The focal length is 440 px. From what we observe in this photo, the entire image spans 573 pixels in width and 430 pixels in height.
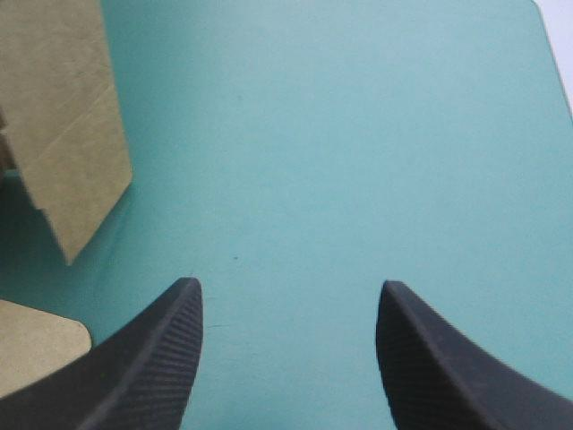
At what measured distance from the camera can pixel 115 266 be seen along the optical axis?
1.145ft

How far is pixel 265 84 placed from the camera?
45.9 cm

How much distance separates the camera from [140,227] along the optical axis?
1.208 ft

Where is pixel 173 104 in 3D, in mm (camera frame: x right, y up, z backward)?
(-111, 89, -438)

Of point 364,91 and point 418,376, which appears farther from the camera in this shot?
point 364,91

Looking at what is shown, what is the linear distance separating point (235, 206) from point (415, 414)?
0.304 m

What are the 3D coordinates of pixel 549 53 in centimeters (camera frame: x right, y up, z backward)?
(30.6, 16.4, -51.9)

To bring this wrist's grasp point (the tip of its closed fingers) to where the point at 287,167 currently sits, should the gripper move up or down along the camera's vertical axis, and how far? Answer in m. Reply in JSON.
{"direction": "up", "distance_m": 0.057}

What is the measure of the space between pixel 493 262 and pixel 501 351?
74 millimetres

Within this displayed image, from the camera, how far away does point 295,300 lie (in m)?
0.351

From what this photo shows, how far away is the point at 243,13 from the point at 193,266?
30.6cm

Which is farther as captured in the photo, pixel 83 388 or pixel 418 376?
pixel 418 376

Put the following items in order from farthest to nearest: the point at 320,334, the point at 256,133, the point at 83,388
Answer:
the point at 256,133, the point at 320,334, the point at 83,388

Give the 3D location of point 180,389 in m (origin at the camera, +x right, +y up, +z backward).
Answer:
(-0.024, -0.045, -0.102)

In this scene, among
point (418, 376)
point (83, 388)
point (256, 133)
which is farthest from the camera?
point (256, 133)

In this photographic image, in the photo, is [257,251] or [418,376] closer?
[418,376]

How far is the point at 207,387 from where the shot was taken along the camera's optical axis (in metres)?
0.311

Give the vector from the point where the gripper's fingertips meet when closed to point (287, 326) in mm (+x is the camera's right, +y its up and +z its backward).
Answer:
(0, -69, -217)

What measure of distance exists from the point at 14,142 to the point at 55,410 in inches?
8.07

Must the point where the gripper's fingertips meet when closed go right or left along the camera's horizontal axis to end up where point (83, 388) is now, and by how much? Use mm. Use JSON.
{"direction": "left", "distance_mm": 33}

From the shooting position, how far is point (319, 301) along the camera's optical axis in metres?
0.352

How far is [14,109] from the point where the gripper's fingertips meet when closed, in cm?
18.4

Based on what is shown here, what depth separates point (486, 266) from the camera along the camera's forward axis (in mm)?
381

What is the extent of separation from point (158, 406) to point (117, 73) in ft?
1.392

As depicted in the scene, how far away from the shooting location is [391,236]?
1.268 ft

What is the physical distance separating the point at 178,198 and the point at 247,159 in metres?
0.073

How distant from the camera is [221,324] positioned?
1.097ft
